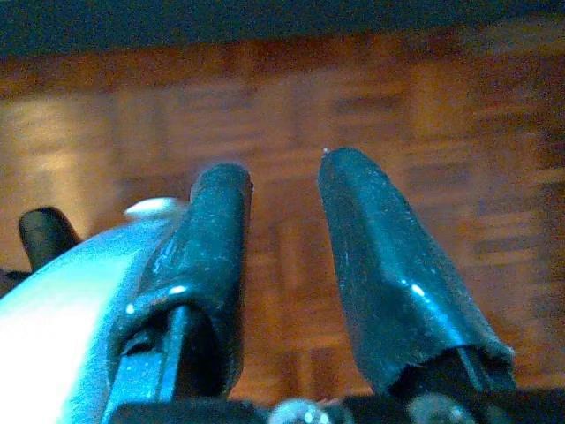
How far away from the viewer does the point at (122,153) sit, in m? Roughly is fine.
Approximately 0.62 m.
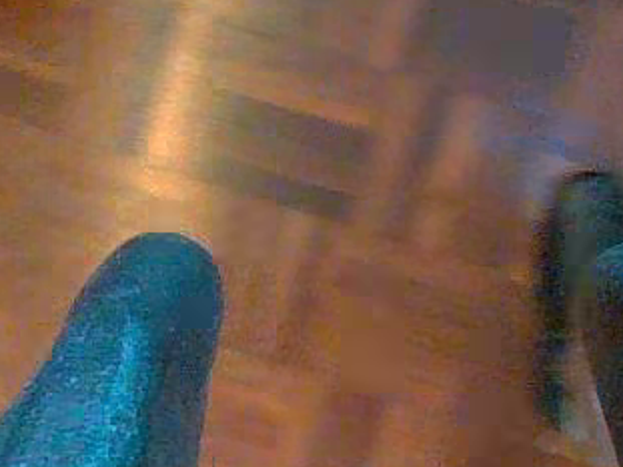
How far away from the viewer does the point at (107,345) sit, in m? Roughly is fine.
Approximately 0.07 m.
